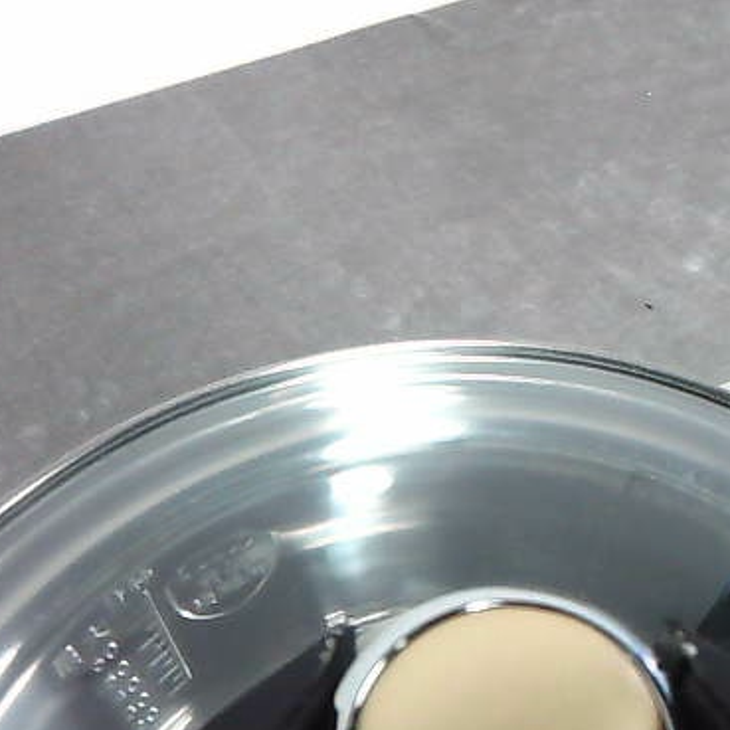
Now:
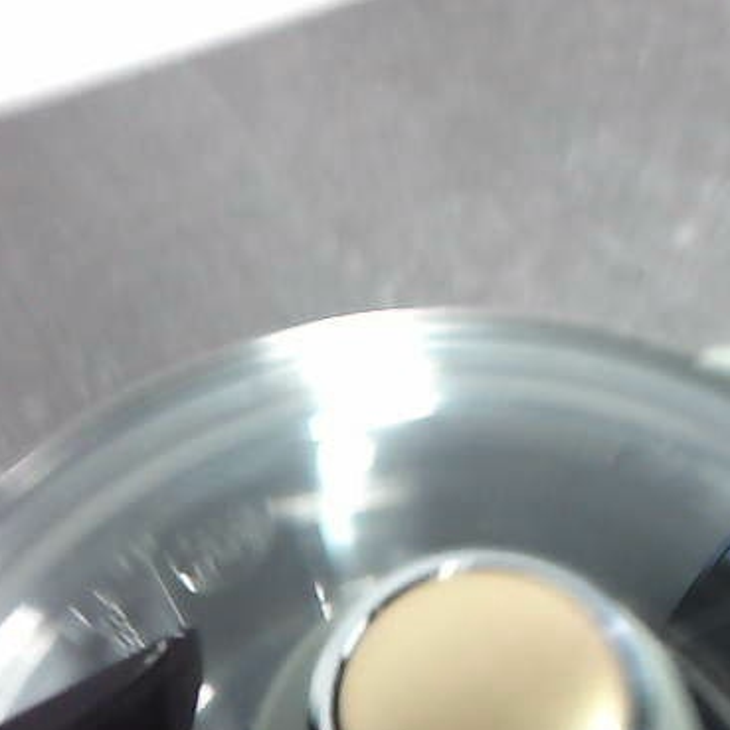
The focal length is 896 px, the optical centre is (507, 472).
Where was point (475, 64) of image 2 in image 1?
[483, 96]
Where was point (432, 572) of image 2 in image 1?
[453, 606]
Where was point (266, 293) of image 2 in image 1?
[271, 321]
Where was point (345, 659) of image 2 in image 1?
[359, 701]
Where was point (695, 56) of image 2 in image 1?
[702, 89]
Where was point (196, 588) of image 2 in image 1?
[197, 622]
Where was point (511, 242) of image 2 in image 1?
[519, 271]
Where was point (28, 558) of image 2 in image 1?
[21, 590]
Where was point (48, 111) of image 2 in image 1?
[54, 139]
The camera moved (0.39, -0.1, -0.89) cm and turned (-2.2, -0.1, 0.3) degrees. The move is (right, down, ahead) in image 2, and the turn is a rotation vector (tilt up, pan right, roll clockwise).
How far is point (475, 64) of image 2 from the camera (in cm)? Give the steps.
In image 1: (483, 96)
Lens distortion: small
With the camera's turn undone = (483, 96) rotated by (2.2, 0.1, -0.3) degrees = (482, 55)
Shift in y = 55 - 64 = -9 px, too small to triangulate
Depth by eye ≈ 54.1 cm
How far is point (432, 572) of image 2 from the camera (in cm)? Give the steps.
In image 1: (453, 606)
Lens distortion: small
With the camera's turn undone = (453, 606) rotated by (2.2, 0.1, -0.3) degrees = (455, 571)
Shift in x = 455 - 432 = 23 px
Pixels from centre = 455 - 507 = -52 px
Depth = (focal length × move right - pixels from centre × move ahead) / shift = (896 × 0.39 - (-52) × (-0.89)) / 23 = (349.44 - 46.28) / 23 = 303.16 / 23 = 13.2 cm
